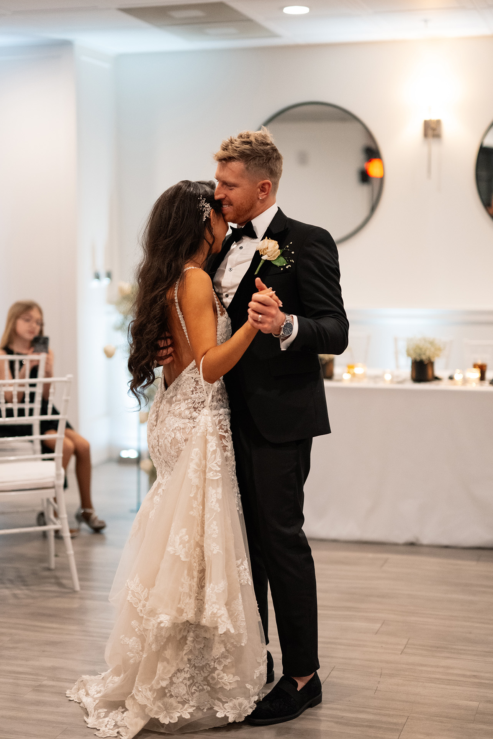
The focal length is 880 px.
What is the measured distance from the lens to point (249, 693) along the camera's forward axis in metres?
2.61

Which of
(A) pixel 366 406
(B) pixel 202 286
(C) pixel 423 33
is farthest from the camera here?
(C) pixel 423 33

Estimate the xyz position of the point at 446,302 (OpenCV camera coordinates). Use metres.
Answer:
(1.43, -0.48, 6.29)

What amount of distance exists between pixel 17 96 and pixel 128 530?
3.28 metres

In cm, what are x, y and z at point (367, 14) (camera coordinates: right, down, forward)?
(74, -218, 540)

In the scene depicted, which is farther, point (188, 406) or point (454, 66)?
point (454, 66)

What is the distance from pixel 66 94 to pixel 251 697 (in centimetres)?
473

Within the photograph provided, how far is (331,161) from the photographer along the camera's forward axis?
6416mm

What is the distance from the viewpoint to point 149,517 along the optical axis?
2.65m

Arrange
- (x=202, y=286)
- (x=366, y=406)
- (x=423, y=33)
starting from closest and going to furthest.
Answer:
1. (x=202, y=286)
2. (x=366, y=406)
3. (x=423, y=33)

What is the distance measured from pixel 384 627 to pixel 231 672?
1.07 meters

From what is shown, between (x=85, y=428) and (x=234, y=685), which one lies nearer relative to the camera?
(x=234, y=685)

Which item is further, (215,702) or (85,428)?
(85,428)

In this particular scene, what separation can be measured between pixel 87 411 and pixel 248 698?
13.3ft

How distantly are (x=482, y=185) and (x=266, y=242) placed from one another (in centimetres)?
423

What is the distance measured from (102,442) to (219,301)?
4.25 meters

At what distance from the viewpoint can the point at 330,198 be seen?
6.42m

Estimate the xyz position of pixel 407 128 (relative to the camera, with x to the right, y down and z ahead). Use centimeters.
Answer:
(115, -172, 626)

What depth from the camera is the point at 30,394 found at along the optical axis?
513 cm

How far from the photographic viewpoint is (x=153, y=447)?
2716mm

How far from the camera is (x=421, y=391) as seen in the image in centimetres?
446

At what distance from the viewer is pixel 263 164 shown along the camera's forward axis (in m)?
2.53

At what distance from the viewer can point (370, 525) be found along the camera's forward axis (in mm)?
4592
